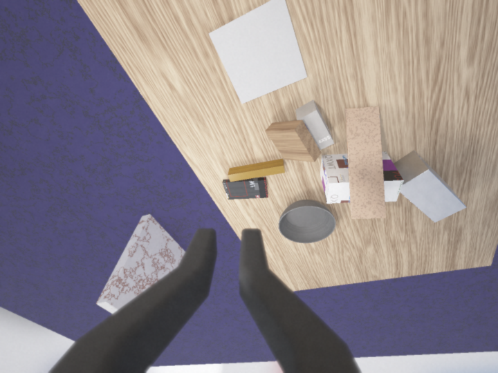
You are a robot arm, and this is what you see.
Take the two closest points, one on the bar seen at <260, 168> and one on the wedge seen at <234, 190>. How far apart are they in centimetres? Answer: 1.1 centimetres.
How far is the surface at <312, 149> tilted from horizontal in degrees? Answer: 48°.
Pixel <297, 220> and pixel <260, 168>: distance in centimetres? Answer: 18.1 centimetres.
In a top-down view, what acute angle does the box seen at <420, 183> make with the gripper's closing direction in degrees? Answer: 39°.
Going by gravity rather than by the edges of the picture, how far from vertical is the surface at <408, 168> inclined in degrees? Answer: 0°.
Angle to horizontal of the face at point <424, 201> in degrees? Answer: 0°.
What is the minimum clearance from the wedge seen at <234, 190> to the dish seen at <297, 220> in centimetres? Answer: 4.4 centimetres.
